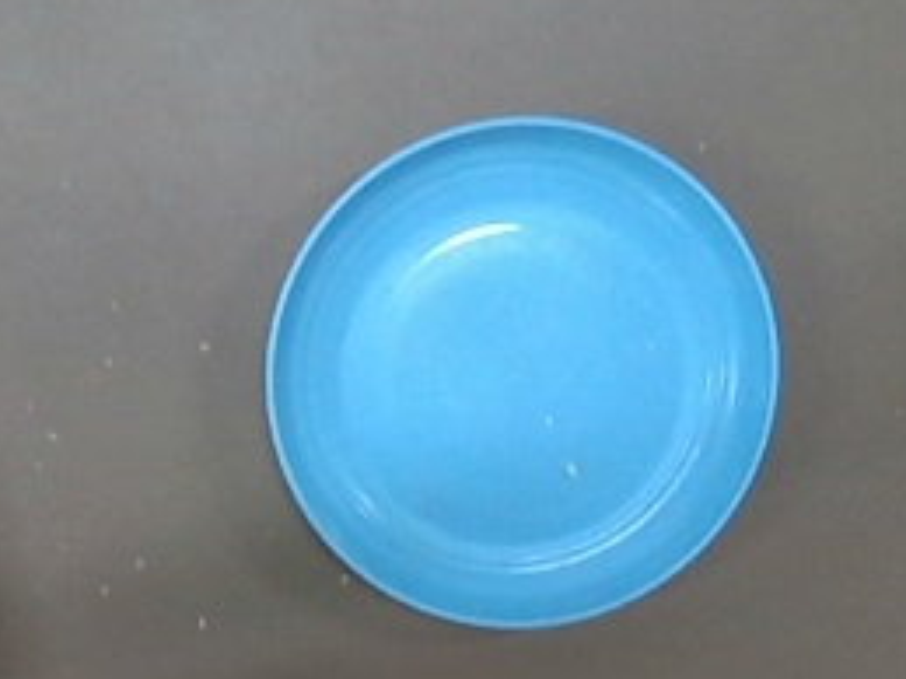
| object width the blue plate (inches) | 7.8 |
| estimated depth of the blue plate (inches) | 21.3 |
